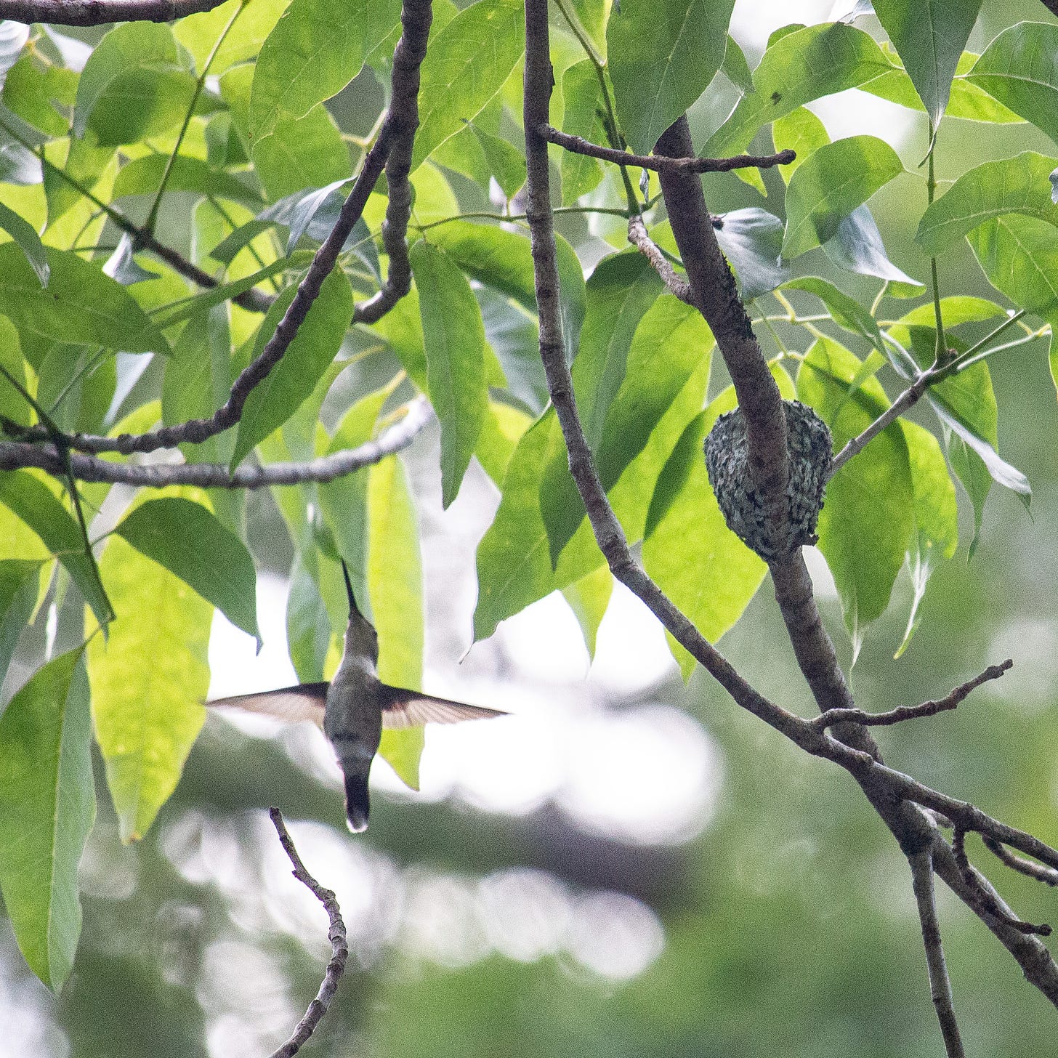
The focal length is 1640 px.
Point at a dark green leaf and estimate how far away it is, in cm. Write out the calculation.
Pixel: (450, 360)
Edges: (440, 250), (455, 498)
Size in the image = sqrt((455 - 440)**2 + (498 - 250)**2) = 248 px
Real size ~ 7.6 cm
Depth = focal length * real size / size in the image = 1640 * 7.6 / 248 = 50.3 cm
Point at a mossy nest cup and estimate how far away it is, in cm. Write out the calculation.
Pixel: (750, 499)
Edges: (769, 559), (786, 400)
Size in the image = sqrt((786 - 769)**2 + (559 - 400)**2) = 160 px
Real size ~ 4.6 cm
Depth = focal length * real size / size in the image = 1640 * 4.6 / 160 = 47.1 cm
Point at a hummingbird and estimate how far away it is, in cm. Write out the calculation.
Pixel: (357, 708)
Edges: (211, 702), (507, 714)
Size in the image = sqrt((507 - 211)**2 + (714 - 702)**2) = 296 px
Real size ~ 10.4 cm
Depth = focal length * real size / size in the image = 1640 * 10.4 / 296 = 57.6 cm
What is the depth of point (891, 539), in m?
0.50
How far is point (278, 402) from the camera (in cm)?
49.7
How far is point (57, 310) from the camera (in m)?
0.47
